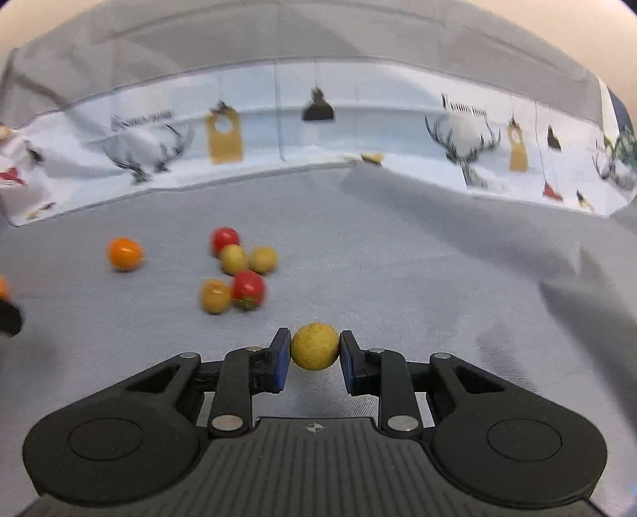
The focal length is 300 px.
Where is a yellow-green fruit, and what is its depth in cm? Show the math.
Pixel: (315, 348)
Endpoints: (315, 322), (315, 370)
Apparent size = 370 - 322 = 48 px
True size ≈ 2.2 cm
Depth = focal length * true size / apparent size = 300 * 2.2 / 48 = 13.8 cm
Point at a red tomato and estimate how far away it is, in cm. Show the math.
Pixel: (249, 286)
Endpoints: (247, 269), (250, 309)
Apparent size = sqrt((250 - 247)^2 + (309 - 269)^2) = 40 px
True size ≈ 3.2 cm
Depth = focal length * true size / apparent size = 300 * 3.2 / 40 = 24.0 cm
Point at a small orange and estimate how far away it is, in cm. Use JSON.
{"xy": [124, 252], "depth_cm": 26.2}
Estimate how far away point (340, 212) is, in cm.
36.4
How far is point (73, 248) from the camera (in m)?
0.293
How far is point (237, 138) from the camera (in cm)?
47.7
